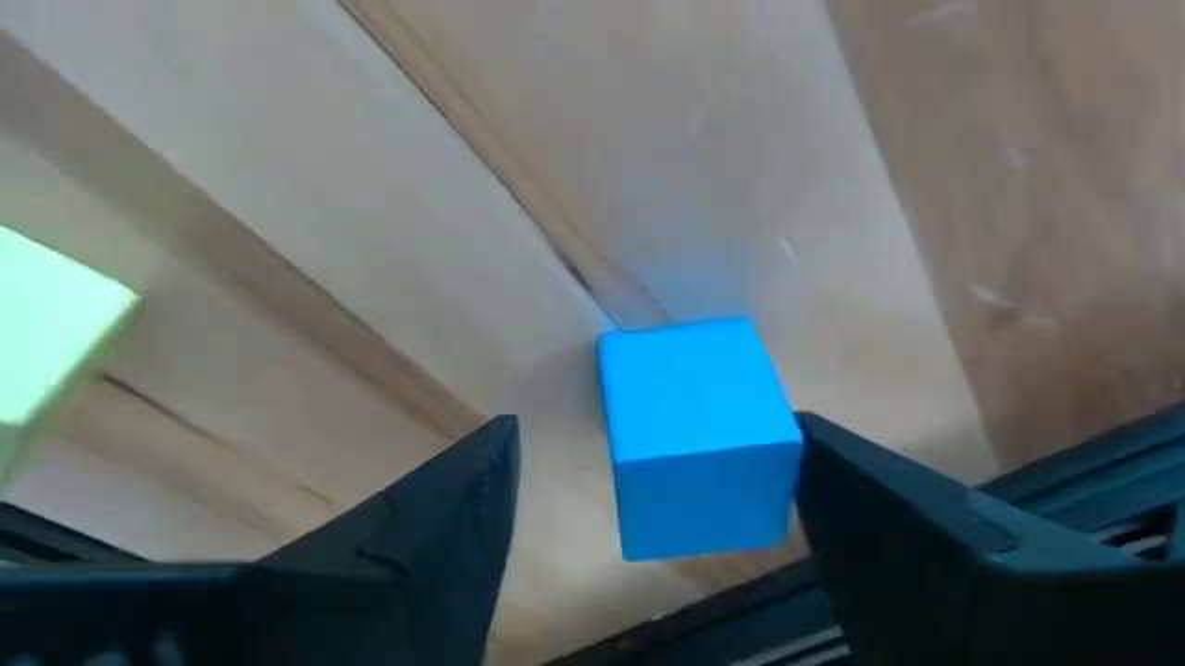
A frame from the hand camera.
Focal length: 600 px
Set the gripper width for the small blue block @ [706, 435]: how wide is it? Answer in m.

Approximately 0.028 m.

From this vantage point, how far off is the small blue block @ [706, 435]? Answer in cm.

It's about 9.2 cm away.

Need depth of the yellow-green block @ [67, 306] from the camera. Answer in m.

It's about 0.089 m away.

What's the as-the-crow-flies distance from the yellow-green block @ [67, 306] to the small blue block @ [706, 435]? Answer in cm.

The distance is about 9.8 cm.

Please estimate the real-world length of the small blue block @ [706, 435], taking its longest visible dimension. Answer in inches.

1.6 in end to end.

